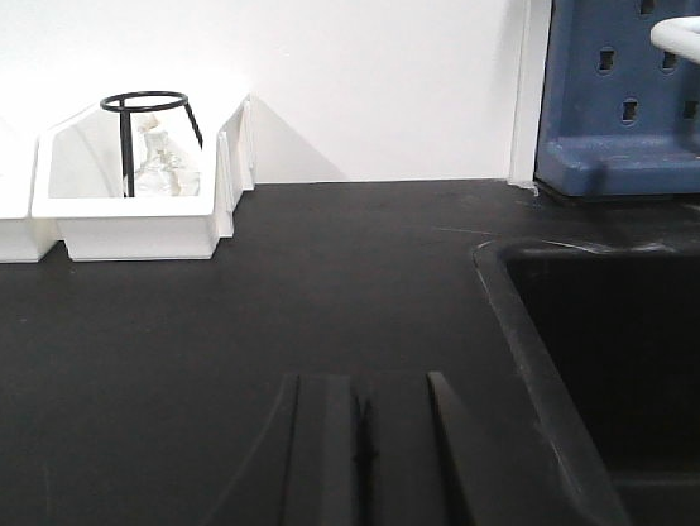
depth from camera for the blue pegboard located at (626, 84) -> From the viewpoint of this photo, the blue pegboard located at (626, 84) is 69.1 centimetres away.
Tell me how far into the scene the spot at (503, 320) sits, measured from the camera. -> The range from the camera to the spot at (503, 320) is 47.3 centimetres.
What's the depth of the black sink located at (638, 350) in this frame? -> The scene depth at the black sink located at (638, 350) is 61.6 centimetres.
